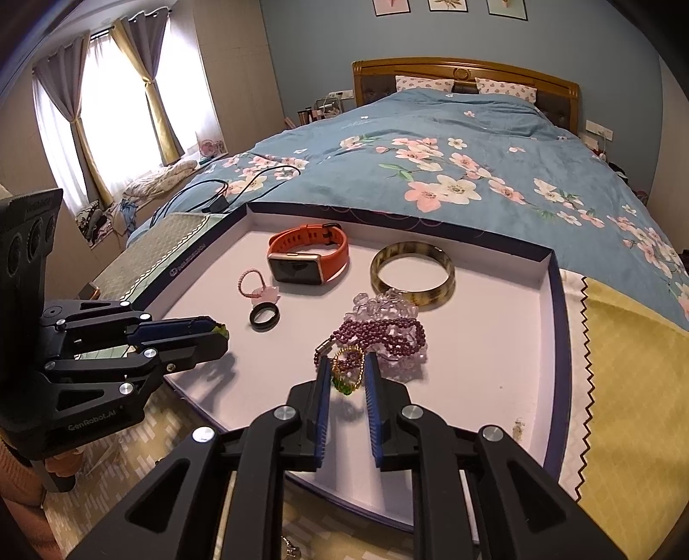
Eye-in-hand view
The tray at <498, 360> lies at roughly 13.4 centimetres from the camera.
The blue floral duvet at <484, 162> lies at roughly 57.3 centimetres from the camera.
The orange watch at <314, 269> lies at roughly 18.6 centimetres from the camera.
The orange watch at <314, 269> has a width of 6.1 centimetres.
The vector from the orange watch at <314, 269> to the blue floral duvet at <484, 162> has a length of 65.3 centimetres.
